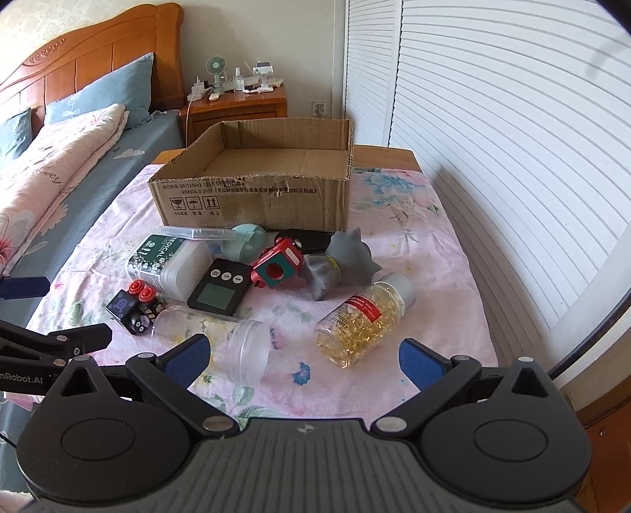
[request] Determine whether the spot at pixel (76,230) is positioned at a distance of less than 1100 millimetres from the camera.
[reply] Yes.
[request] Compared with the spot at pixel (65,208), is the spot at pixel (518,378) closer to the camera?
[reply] Yes.
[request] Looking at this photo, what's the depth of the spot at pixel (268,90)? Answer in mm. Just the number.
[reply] 1173
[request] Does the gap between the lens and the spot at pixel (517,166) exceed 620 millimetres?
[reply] No.
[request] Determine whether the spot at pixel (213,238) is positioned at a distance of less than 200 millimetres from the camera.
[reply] No.
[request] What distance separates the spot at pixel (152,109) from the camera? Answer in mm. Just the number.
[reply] 1134
